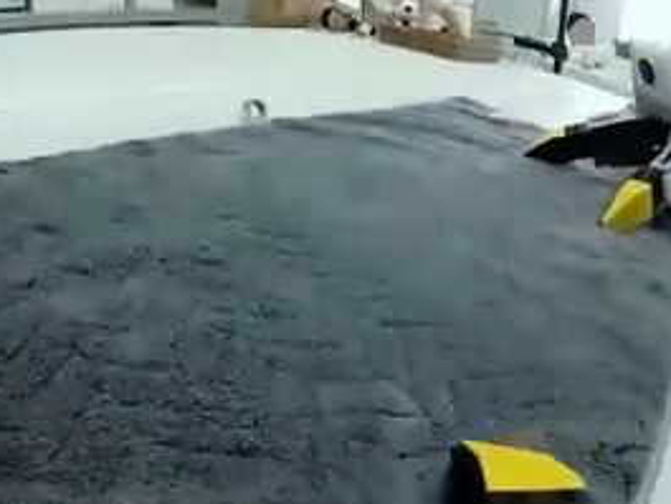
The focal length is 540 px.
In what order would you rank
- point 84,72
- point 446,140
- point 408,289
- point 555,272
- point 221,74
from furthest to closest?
point 221,74 > point 84,72 > point 446,140 > point 555,272 > point 408,289

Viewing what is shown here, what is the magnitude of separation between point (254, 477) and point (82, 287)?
0.314 feet

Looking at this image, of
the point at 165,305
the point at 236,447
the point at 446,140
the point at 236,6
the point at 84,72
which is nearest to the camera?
the point at 236,447

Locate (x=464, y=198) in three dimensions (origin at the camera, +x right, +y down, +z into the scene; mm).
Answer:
(83, -31, 331)

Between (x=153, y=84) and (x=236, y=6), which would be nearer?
(x=153, y=84)

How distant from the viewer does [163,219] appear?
22.9cm

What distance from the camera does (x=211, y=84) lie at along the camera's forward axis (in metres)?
0.522

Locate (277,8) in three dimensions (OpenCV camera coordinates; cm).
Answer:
(-14.6, -74.6, 153.6)

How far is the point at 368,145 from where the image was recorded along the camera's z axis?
39.5cm

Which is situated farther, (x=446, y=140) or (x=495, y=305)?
(x=446, y=140)

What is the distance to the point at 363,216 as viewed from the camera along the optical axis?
27.5cm

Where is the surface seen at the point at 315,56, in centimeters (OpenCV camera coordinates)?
(-2.2, -31.8, 84.7)

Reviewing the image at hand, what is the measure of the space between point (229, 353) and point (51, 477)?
0.226ft

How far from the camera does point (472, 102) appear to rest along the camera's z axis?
0.671m

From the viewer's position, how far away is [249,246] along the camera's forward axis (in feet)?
0.732

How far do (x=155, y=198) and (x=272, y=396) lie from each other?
0.137 meters

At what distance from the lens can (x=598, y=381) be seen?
186 millimetres

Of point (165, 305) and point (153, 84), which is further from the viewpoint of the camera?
point (153, 84)

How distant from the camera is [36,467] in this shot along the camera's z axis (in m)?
0.103

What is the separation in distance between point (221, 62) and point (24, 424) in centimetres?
63.8

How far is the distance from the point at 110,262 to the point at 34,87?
35.1 cm

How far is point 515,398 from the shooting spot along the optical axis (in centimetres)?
16.9

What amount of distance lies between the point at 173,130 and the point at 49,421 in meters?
0.278
